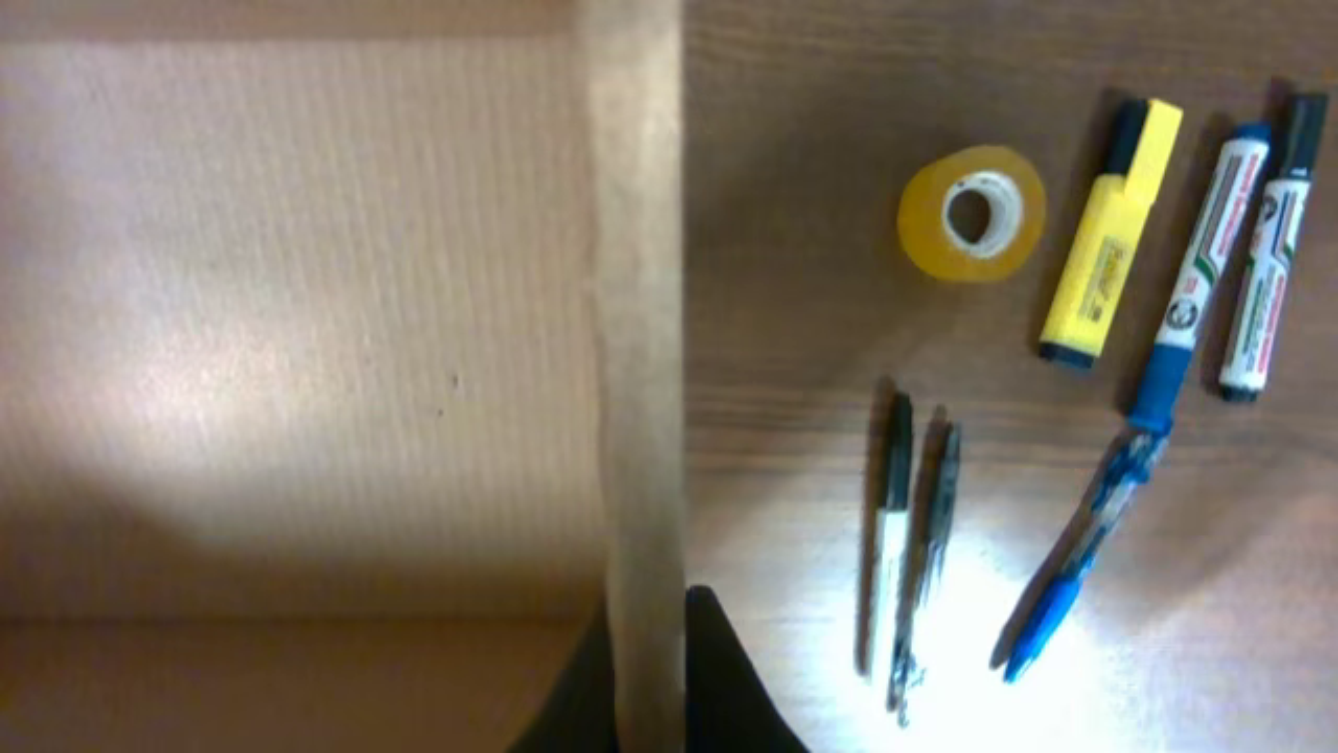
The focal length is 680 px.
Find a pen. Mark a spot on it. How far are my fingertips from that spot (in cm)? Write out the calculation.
Where the fingertips would meet: at (665, 618), depth ≈ 9.5 cm
Pen: at (1125, 473), depth ≈ 31.2 cm
Forward = object depth - fingertip depth = 31.2 - 9.5 = 21.7 cm
Right of the fingertips ≈ 21.2 cm
Down from the fingertips ≈ 1.1 cm
Straight-line distance = √(forward² + right² + down²) = √(21.7² + 21.2² + 1.1²) = 30.4 cm
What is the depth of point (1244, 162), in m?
0.29
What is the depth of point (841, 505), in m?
0.30
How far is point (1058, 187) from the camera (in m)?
0.30
